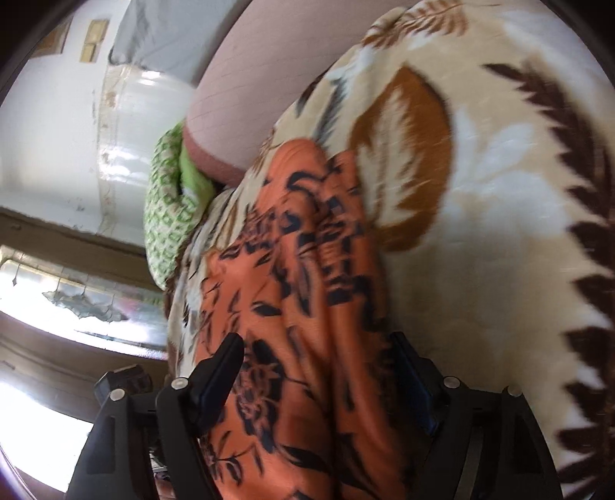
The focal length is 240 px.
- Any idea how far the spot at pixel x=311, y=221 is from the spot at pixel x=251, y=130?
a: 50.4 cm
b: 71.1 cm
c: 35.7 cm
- c
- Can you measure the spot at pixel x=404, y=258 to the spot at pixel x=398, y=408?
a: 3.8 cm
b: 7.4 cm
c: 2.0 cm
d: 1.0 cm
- b
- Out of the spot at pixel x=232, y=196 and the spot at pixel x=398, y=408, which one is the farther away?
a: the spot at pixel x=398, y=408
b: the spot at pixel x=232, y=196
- b
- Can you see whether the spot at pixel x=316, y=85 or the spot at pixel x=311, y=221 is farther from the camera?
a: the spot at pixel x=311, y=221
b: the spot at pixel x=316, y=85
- b
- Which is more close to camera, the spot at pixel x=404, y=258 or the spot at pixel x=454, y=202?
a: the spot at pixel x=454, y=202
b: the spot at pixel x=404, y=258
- a
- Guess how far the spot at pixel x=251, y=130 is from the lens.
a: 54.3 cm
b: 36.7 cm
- b
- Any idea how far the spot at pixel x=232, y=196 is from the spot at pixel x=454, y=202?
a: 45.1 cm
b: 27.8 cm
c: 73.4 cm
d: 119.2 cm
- a
